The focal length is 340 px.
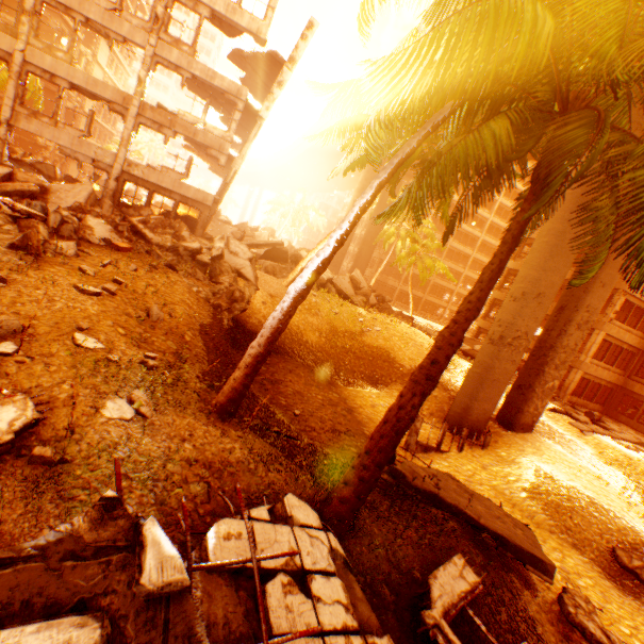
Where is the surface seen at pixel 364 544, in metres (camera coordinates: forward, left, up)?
(5.30, -0.65, -3.42)

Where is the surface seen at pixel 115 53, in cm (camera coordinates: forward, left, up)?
(4592, 2848, 3699)

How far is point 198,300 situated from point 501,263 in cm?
980

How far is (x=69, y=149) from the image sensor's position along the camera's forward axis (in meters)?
17.2

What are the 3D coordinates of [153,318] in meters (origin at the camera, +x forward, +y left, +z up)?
(8.73, 4.36, 0.09)

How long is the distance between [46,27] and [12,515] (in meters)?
56.4

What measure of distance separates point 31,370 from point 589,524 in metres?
14.3

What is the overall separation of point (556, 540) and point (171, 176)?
2272 cm

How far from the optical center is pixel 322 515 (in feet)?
17.0

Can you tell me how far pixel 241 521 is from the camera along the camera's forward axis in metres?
3.82

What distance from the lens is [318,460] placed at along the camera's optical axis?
26.6 feet

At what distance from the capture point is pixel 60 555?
199cm

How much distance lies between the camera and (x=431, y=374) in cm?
550

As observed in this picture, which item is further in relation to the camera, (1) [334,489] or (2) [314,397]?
(2) [314,397]

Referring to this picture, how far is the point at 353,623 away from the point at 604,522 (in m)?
11.0

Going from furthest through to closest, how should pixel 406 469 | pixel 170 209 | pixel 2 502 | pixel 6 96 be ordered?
pixel 170 209
pixel 6 96
pixel 406 469
pixel 2 502

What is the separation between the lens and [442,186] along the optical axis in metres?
5.93

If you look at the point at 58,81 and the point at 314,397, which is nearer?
the point at 314,397

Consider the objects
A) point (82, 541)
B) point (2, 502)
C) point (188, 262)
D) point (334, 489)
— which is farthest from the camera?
point (188, 262)

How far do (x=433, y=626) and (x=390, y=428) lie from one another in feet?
8.22

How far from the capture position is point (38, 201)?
11.8m

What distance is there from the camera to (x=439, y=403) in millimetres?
17697

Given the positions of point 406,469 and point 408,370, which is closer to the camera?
point 406,469
